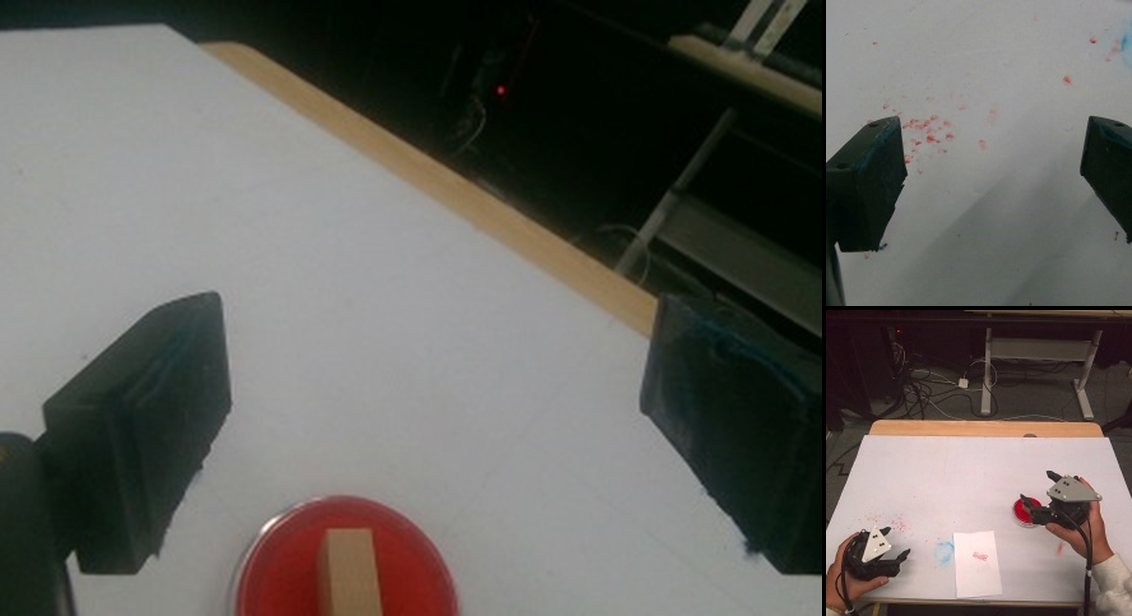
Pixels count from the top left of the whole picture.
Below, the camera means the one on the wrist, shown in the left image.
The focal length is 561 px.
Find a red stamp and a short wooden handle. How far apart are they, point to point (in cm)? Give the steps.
Red stamp: pixel (291, 578), depth ≈ 18.7 cm
Short wooden handle: pixel (347, 573), depth ≈ 16.8 cm
Gap in the image plane ≈ 2.3 cm
Depth gap = 18.7 − 16.8 = 1.9 cm
Distance = √(gap in the image plane² + depth gap²) = √(2.3² + 1.9²) = 3.0 cm
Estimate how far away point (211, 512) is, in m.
0.21
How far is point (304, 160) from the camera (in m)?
0.43
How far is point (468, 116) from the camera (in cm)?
185.2
